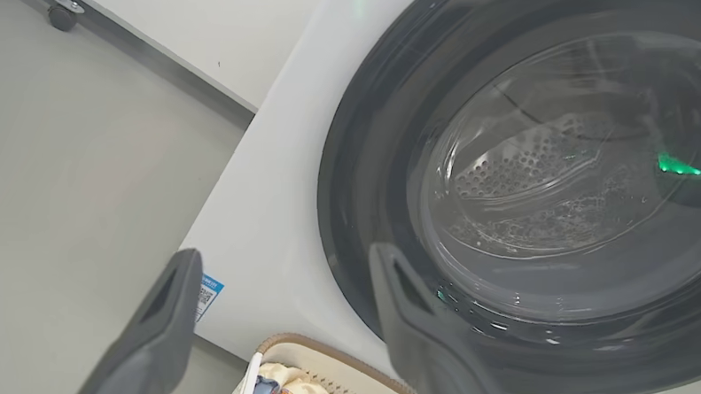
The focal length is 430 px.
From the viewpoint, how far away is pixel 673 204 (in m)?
0.480

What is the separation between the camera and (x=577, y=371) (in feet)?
1.698

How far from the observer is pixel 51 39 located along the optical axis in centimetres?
91.5

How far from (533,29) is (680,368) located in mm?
386

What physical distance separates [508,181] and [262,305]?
0.315 meters

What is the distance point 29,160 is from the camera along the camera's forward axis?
2.110ft

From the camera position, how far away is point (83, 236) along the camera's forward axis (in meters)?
0.611

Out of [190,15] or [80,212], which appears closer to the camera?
[80,212]

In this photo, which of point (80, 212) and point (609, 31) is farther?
point (80, 212)

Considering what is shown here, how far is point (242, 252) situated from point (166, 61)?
2.537 ft

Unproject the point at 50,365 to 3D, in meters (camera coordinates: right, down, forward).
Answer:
(-0.351, 0.200, 0.458)

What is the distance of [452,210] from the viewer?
0.515 m

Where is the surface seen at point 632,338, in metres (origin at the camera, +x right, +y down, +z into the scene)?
(0.296, 0.151, 0.503)

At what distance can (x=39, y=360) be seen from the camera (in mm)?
453

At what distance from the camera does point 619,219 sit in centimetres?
50.7

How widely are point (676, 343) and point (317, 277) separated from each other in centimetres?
37.7

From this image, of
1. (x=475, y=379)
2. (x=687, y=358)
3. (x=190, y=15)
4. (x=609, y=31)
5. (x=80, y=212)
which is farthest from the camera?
(x=190, y=15)

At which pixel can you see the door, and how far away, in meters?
[560, 142], 0.480 meters
